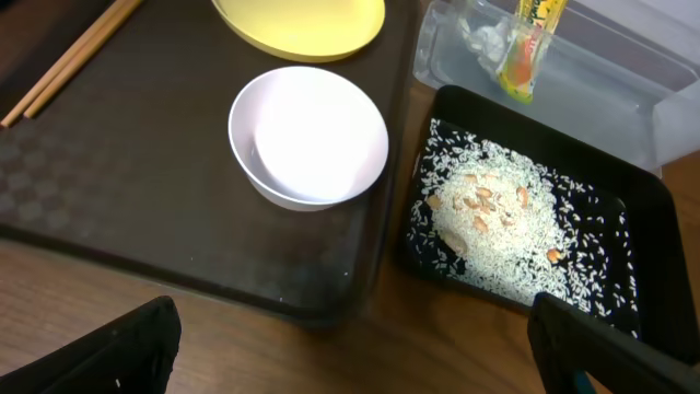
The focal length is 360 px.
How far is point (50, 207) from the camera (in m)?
0.241
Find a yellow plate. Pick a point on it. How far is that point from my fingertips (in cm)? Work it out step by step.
Where the fingertips would meet: at (345, 325), depth: about 9.5 cm
Yellow plate: at (307, 31), depth: about 36.5 cm
Ahead = object depth - fingertip depth = 36.5 - 9.5 = 27.0 cm
Right of the fingertips: about -4.0 cm
Down from the fingertips: about -20.4 cm
Straight-line distance = sqrt(ahead^2 + right^2 + down^2) = sqrt(27.0^2 + (-4.0)^2 + (-20.4)^2) = 34.1 cm
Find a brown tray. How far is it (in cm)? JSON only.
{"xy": [127, 192], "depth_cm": 25.8}
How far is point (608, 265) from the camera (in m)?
0.348
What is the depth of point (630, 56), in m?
0.414
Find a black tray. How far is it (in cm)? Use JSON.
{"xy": [463, 108], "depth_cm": 35.7}
